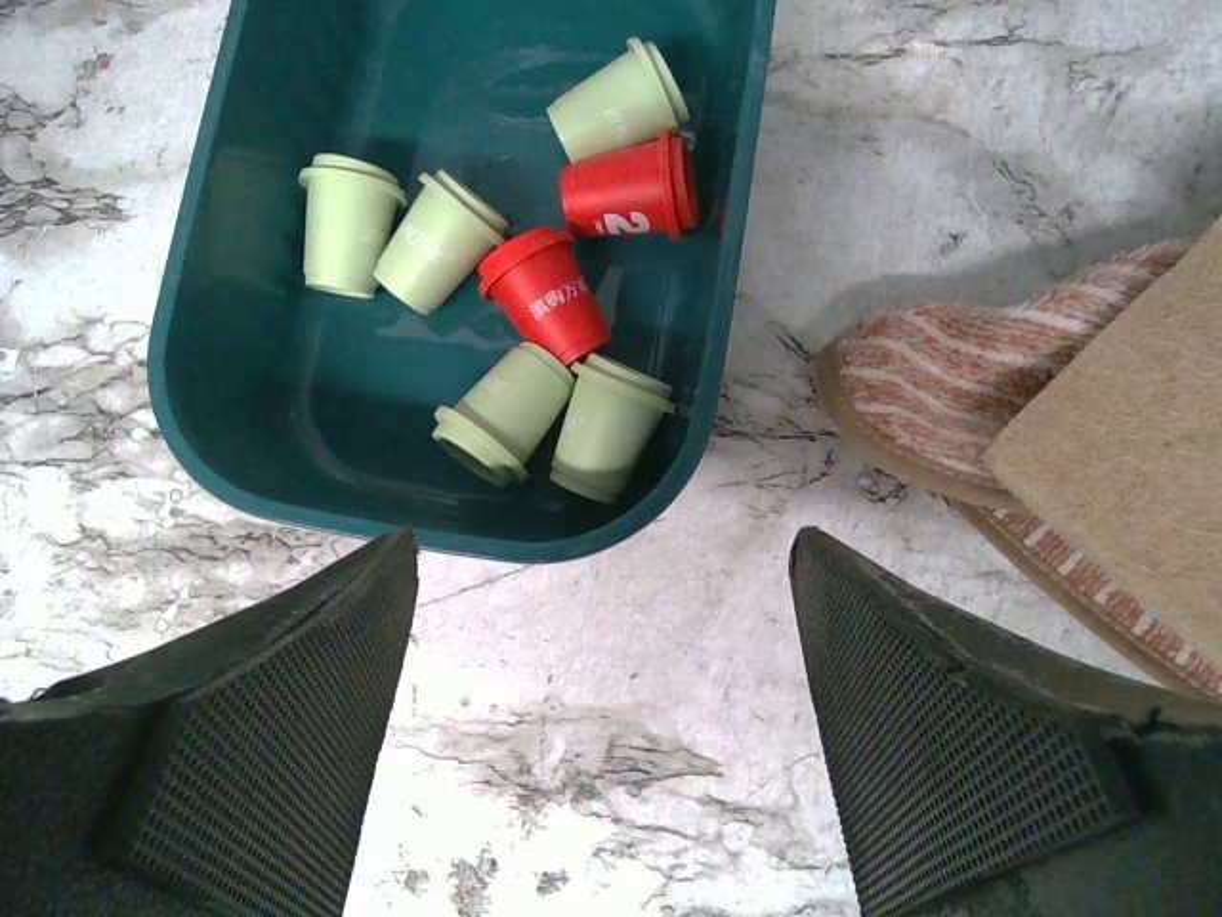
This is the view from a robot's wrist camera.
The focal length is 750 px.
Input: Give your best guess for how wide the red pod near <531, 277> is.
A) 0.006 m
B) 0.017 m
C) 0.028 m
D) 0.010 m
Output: C)
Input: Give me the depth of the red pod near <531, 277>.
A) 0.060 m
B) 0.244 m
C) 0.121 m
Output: B)
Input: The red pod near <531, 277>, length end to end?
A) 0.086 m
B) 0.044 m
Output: B)
